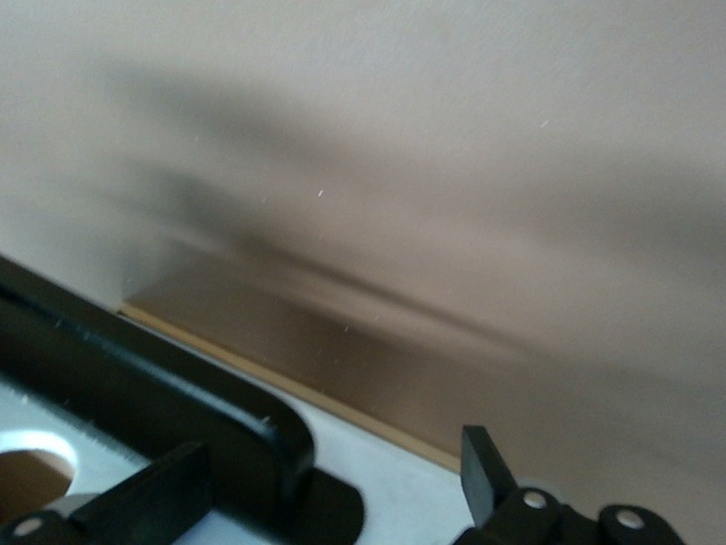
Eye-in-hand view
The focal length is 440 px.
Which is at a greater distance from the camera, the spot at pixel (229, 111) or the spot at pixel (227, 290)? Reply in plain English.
My answer is the spot at pixel (227, 290).
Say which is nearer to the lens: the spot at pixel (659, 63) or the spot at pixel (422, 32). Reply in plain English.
The spot at pixel (659, 63) is the nearer one.
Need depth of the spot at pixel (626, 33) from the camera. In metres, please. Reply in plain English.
Somewhere near 0.178 metres.
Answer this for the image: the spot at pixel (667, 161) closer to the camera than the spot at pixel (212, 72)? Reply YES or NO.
YES
